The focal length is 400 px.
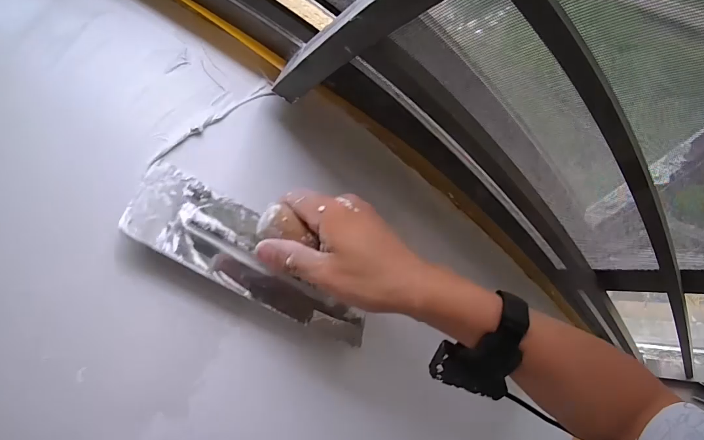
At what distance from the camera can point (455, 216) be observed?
512 millimetres

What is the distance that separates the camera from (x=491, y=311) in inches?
10.58

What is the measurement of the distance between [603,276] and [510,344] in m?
0.305

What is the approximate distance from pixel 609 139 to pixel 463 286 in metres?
0.158

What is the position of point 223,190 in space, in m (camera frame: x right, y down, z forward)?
(-0.114, -0.028, 0.348)

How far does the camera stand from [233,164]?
0.356 m

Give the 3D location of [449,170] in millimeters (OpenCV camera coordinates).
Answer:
(111, -57, 446)

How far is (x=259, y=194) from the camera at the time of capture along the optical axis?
367 millimetres

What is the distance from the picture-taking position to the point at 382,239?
0.283 m

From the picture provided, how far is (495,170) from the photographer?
0.360 metres

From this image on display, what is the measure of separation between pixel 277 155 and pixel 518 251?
14.07 inches

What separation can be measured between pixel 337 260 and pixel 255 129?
6.64 inches

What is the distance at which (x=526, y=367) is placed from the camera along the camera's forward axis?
0.899 ft

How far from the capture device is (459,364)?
30.8 cm

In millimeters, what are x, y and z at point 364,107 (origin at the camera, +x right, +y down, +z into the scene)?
(15, -117, 407)

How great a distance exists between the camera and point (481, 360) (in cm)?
28.2

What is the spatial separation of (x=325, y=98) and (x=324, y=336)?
9.45 inches
